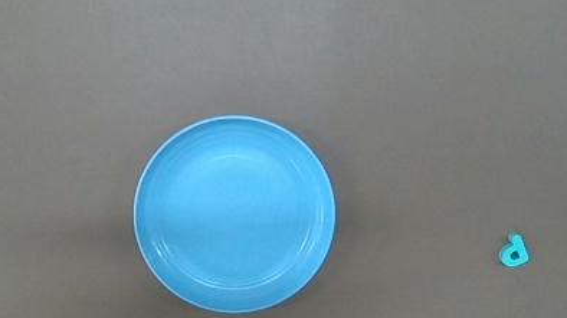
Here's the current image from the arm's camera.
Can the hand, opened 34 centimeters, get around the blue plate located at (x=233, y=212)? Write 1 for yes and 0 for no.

1

